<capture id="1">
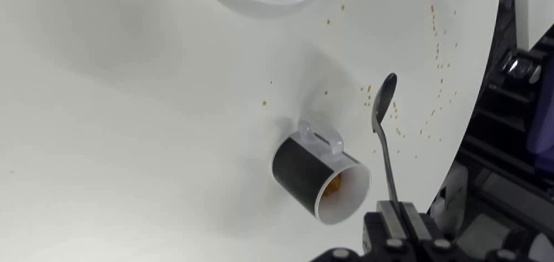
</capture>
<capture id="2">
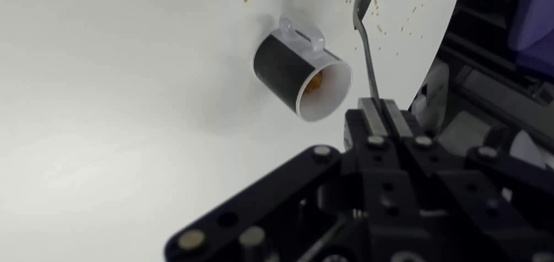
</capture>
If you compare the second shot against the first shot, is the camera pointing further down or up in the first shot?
Up
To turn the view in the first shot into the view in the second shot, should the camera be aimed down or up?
Down
